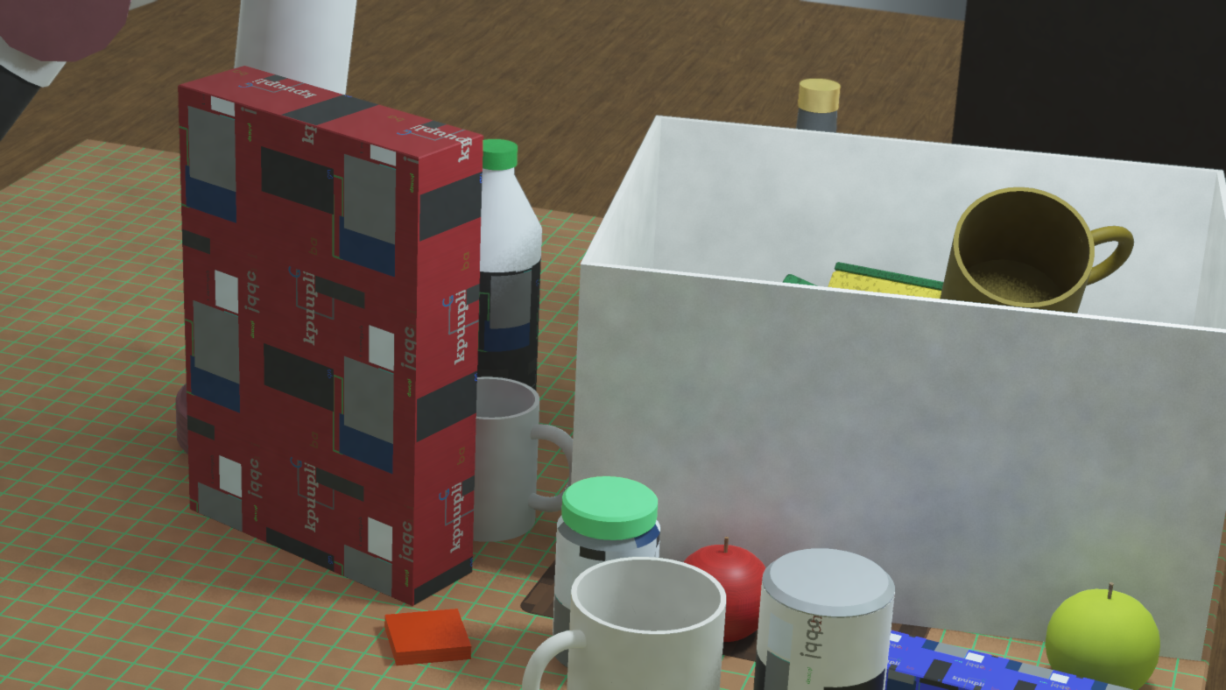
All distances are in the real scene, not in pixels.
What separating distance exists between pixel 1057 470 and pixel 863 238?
32.9 centimetres

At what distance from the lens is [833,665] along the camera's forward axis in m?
1.312

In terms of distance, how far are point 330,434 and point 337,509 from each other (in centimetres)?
5.1

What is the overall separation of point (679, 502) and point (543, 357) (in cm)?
38.4

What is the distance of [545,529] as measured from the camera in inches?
63.06

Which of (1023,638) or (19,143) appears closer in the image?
(1023,638)

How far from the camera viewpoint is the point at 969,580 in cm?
148.6

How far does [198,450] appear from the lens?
1579mm

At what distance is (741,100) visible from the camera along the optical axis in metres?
5.366

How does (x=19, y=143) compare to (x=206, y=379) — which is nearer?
(x=206, y=379)

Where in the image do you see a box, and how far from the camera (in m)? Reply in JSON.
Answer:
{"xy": [332, 327], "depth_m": 1.466}

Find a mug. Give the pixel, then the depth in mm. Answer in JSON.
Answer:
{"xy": [1028, 252], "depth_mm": 1545}

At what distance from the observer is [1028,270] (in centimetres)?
155.5

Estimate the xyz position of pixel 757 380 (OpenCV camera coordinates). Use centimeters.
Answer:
(8.8, 2.2, 145.8)

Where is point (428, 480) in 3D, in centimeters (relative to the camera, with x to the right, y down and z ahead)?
(-11.4, 8.3, 147.5)

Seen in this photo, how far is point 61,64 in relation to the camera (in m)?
1.603

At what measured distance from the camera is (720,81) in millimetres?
5487

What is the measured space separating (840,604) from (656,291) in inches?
9.67
